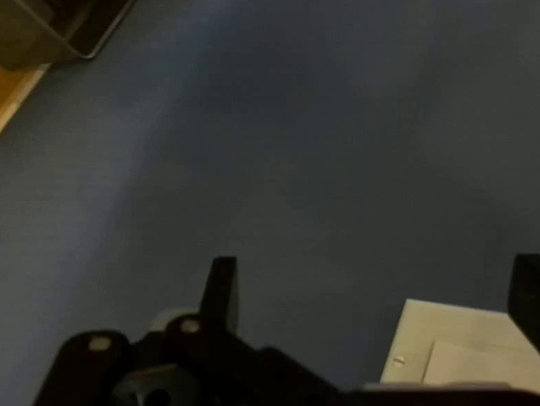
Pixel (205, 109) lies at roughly 55.0 cm from the camera.
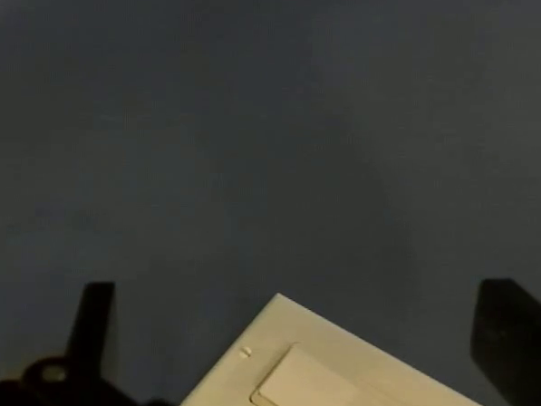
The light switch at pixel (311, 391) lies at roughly 26.7 cm from the camera.
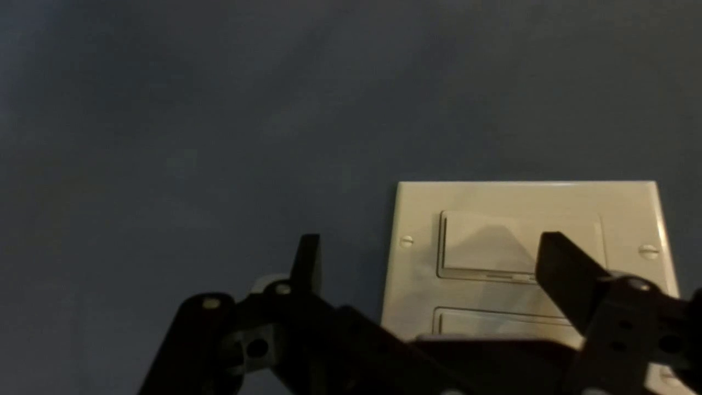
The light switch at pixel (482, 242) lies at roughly 17.8 cm from the camera.
